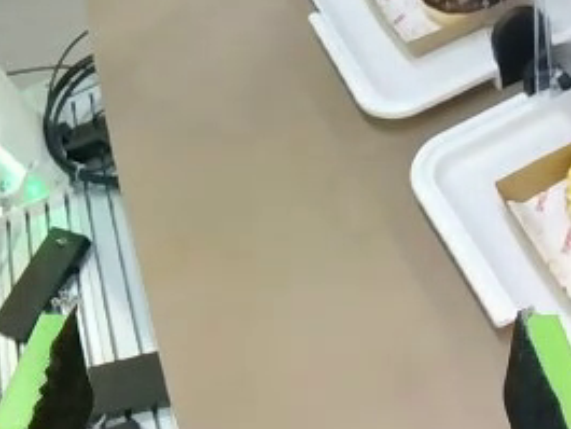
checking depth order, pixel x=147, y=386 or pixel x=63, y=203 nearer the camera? pixel x=147, y=386
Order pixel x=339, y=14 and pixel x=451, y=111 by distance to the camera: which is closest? pixel x=451, y=111
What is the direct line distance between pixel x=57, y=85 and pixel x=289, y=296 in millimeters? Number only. 592
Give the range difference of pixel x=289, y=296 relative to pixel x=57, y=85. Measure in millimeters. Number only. -428
